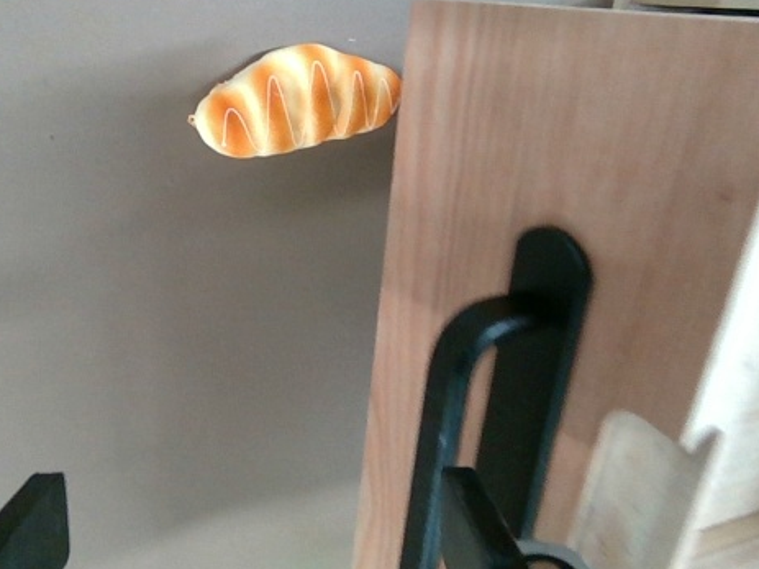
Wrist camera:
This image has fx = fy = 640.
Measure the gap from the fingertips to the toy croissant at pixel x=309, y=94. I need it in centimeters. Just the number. 25.5
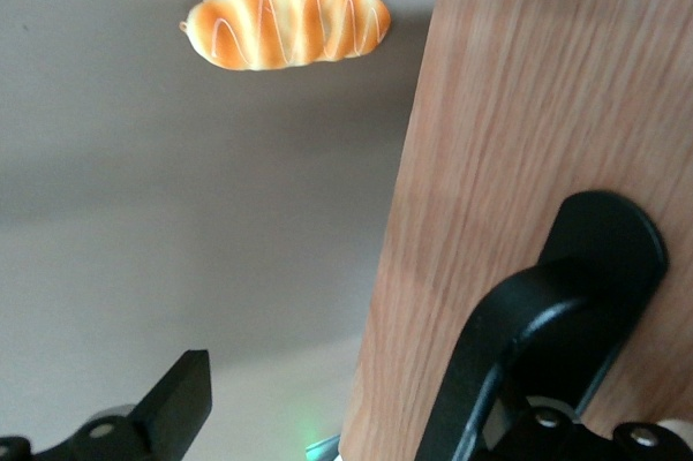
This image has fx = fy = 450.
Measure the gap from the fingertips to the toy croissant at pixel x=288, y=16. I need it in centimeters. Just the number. 19.5
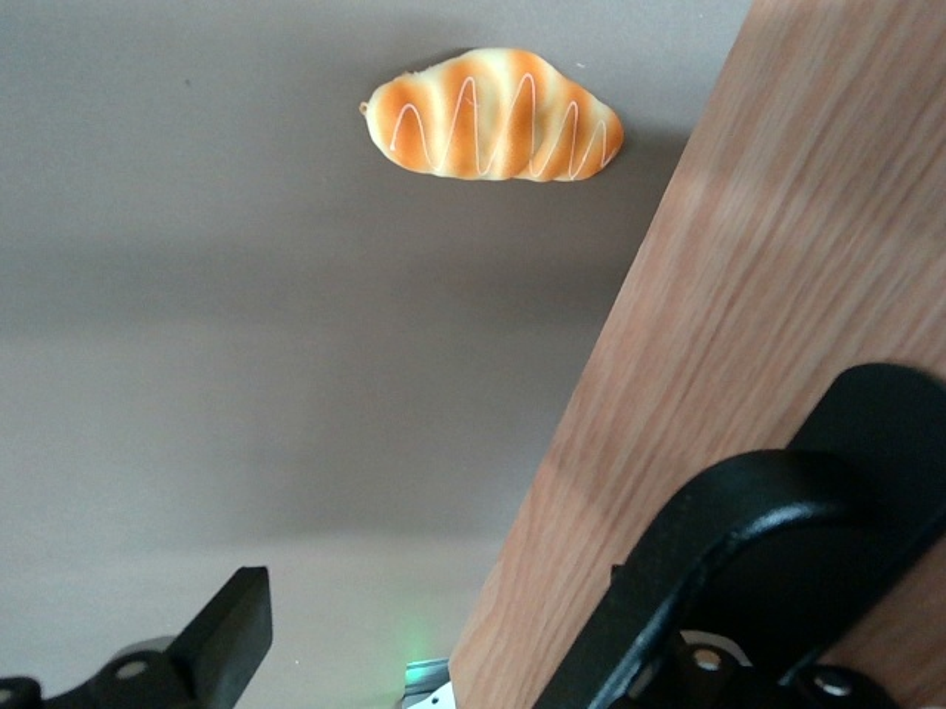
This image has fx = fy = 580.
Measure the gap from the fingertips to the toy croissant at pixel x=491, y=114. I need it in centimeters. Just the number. 20.3
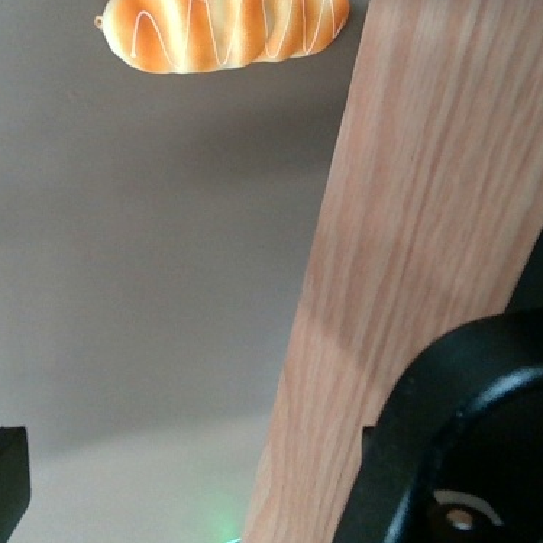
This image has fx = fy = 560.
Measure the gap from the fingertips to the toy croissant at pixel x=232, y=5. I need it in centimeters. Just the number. 19.7
